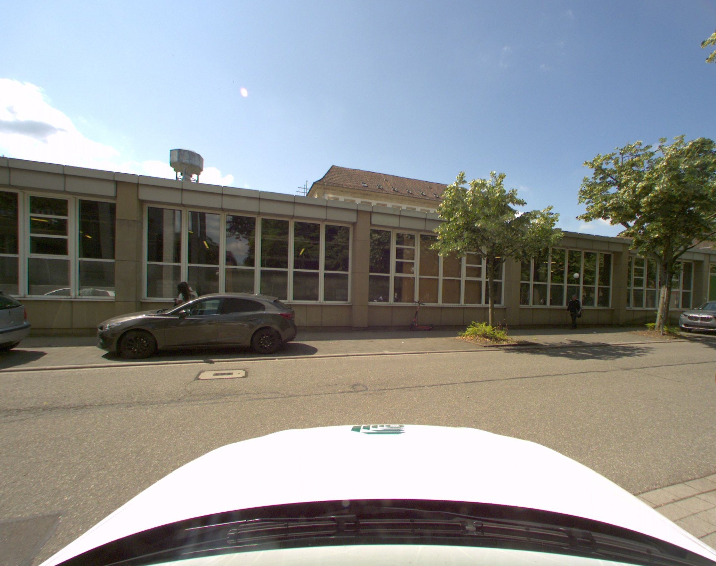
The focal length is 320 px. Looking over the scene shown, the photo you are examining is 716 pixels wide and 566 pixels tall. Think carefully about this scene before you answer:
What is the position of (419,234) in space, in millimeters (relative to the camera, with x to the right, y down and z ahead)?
(2687, -2053, 13982)

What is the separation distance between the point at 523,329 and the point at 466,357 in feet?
27.1

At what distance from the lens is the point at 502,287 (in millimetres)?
15246

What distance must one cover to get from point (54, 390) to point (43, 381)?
865 millimetres

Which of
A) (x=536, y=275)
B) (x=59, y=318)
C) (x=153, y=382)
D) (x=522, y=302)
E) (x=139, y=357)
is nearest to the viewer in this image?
(x=153, y=382)

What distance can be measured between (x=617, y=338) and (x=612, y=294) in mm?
6157

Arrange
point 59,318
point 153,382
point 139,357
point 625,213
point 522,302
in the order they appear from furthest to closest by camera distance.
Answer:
point 522,302 → point 625,213 → point 59,318 → point 139,357 → point 153,382

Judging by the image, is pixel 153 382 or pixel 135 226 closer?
pixel 153 382

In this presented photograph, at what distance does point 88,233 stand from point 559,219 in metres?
29.8

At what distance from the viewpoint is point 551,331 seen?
14528mm

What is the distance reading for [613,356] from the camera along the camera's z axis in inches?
346

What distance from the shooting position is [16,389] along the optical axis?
5127 mm

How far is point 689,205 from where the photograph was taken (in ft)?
37.9

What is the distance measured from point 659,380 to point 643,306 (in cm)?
1632

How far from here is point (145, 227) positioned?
1100 cm

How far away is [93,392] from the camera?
497cm

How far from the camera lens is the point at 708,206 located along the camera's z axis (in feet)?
34.7

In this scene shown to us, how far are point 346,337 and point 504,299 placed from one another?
8529 mm

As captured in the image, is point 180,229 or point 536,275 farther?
point 536,275

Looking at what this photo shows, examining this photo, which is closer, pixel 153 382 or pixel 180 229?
pixel 153 382

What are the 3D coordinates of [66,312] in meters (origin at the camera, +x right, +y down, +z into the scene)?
(-8.75, 0.91, 10.20)

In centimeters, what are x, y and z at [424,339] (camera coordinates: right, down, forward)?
(231, 193, 1096)

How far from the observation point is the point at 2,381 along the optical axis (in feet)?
18.5
